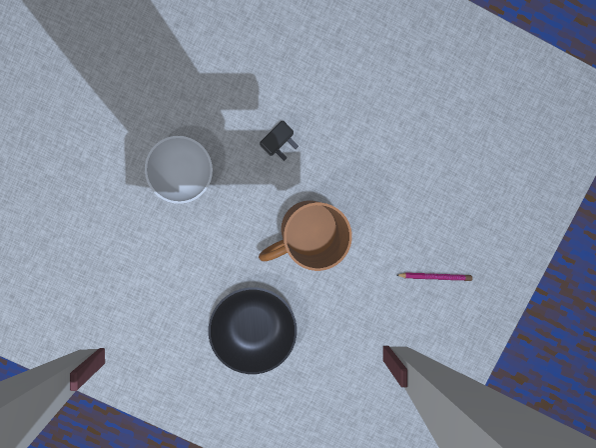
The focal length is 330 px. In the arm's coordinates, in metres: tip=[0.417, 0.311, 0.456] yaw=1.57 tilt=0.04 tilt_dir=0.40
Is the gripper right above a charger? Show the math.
Charger: pixel (278, 140)
Spot straight below the gripper: (262, 229)
Error right in the image: about 0.021 m
Error up in the image: about 0.120 m
Image right, in the arm's axes = (cos(yaw), sin(yaw)) = (cos(1.57), sin(1.57)) = (0.001, 1.000)
Image up, in the arm's axes = (-sin(yaw), cos(yaw)) = (-1.000, 0.001)
Move = error right * image right + error up * image up = 0.021 * (0.001, 1.000) + 0.120 * (-1.000, 0.001) = (-0.120, 0.021) m
Target = tip + move = (0.417, 0.311) + (-0.120, 0.021) = (0.297, 0.332) m
Length of the move = sqrt((-0.120)^2 + 0.021^2) = 0.122 m
Lined up (within 0.02 m)? 0.122 >= 0.02, so no
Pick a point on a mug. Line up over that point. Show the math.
Mug: pixel (312, 236)
Spot straight below the gripper: (262, 229)
Error right in the image: about 0.070 m
Error up in the image: about -0.009 m
Image right, in the arm's axes = (cos(yaw), sin(yaw)) = (cos(1.57), sin(1.57)) = (0.001, 1.000)
Image up, in the arm's axes = (-sin(yaw), cos(yaw)) = (-1.000, 0.001)
Move = error right * image right + error up * image up = 0.070 * (0.001, 1.000) + (-0.009) * (-1.000, 0.001) = (0.009, 0.070) m
Target = tip + move = (0.417, 0.311) + (0.009, 0.070) = (0.426, 0.381) m
Length of the move = sqrt(0.009^2 + 0.070^2) = 0.071 m
Already lined up (within 0.02 m)? 0.071 >= 0.02, so no
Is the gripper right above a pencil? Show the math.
Pencil: pixel (436, 276)
Spot straight below the gripper: (262, 229)
Error right in the image: about 0.244 m
Error up in the image: about -0.066 m
Image right, in the arm's axes = (cos(yaw), sin(yaw)) = (cos(1.57), sin(1.57)) = (0.001, 1.000)
Image up, in the arm's axes = (-sin(yaw), cos(yaw)) = (-1.000, 0.001)
Move = error right * image right + error up * image up = 0.244 * (0.001, 1.000) + (-0.066) * (-1.000, 0.001) = (0.066, 0.244) m
Target = tip + move = (0.417, 0.311) + (0.066, 0.244) = (0.483, 0.555) m
Length of the move = sqrt(0.066^2 + 0.244^2) = 0.253 m
Lined up (within 0.02 m)? 0.253 >= 0.02, so no
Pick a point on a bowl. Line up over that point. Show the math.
Bowl: pixel (252, 330)
Spot straight below the gripper: (262, 229)
Error right in the image: about -0.016 m
Error up in the image: about -0.142 m
Image right, in the arm's axes = (cos(yaw), sin(yaw)) = (cos(1.57), sin(1.57)) = (0.001, 1.000)
Image up, in the arm's axes = (-sin(yaw), cos(yaw)) = (-1.000, 0.001)
Move = error right * image right + error up * image up = -0.016 * (0.001, 1.000) + (-0.142) * (-1.000, 0.001) = (0.142, -0.016) m
Target = tip + move = (0.417, 0.311) + (0.142, -0.016) = (0.559, 0.295) m
Length of the move = sqrt(0.142^2 + (-0.016)^2) = 0.143 m
Already lined up (within 0.02 m)? 0.143 >= 0.02, so no
